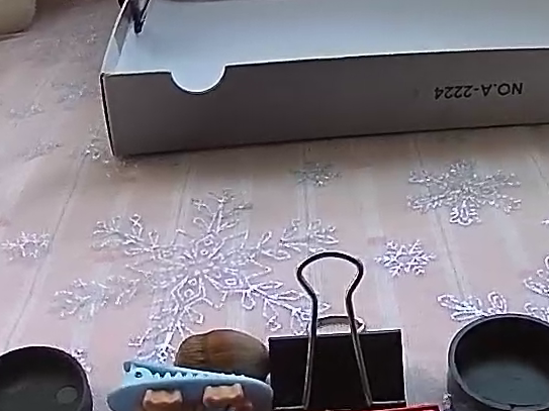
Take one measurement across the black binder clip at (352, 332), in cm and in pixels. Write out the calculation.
Physical span: about 3.1 cm
Opposite edges: (271, 338), (397, 330)
Span in the image = sqrt((397 - 271)^2 + (338 - 330)^2) = 126 px
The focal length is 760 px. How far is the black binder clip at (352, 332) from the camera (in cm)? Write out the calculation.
Depth = focal length * physical span / span in the image = 760 * 3.1 / 126 = 18.7 cm
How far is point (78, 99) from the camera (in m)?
0.339
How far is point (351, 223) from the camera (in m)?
0.253
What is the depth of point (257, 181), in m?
0.277
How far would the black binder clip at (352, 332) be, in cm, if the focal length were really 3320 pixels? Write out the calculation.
Depth = focal length * physical span / span in the image = 3320 * 3.1 / 126 = 81.7 cm
